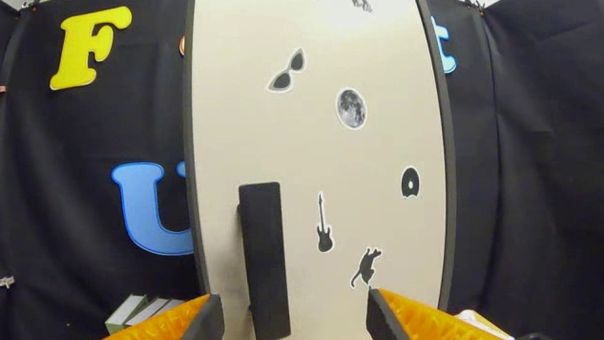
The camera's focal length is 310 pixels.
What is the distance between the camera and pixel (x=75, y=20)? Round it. 70 cm.
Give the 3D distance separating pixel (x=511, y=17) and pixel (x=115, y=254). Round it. 162 cm.
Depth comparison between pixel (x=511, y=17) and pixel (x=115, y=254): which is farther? Pixel (x=511, y=17).
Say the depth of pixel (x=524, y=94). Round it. 88 cm.
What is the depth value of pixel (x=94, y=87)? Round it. 72 cm.
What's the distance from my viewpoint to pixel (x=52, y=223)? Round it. 68 cm.
